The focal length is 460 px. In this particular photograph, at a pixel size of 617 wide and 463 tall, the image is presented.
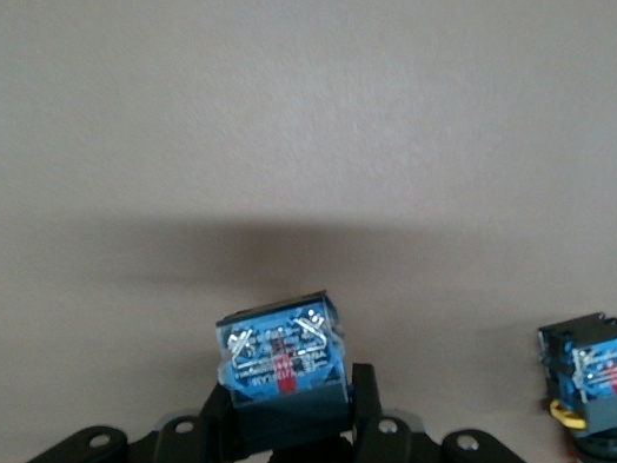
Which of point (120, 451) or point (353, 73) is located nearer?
point (120, 451)

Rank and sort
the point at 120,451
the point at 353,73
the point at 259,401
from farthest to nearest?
the point at 353,73 → the point at 259,401 → the point at 120,451

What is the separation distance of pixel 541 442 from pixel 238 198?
7.38 inches

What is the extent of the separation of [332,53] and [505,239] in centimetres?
11.5

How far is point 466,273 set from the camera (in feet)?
0.68

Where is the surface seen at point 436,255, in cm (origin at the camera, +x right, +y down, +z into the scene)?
(5.9, 1.1, 20.7)

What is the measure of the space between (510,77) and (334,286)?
0.12 metres

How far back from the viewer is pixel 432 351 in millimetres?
212

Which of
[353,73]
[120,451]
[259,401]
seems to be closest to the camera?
[120,451]

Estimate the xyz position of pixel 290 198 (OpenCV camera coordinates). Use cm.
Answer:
(-0.8, -1.5, 20.5)

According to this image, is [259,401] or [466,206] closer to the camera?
[259,401]

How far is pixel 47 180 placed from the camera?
20.5 cm

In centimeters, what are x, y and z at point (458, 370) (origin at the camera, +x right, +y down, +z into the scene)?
(7.1, 6.6, 21.3)

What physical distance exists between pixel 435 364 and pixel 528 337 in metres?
0.05

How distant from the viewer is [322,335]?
13.7cm

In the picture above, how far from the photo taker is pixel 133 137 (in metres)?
0.20

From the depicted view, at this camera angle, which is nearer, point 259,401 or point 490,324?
point 259,401

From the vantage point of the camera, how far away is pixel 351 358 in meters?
0.21

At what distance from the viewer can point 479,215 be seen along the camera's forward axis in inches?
8.06

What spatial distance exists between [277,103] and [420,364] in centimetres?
13.7

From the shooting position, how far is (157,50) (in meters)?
0.20

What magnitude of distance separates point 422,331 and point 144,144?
152 millimetres

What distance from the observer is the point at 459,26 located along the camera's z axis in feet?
0.64
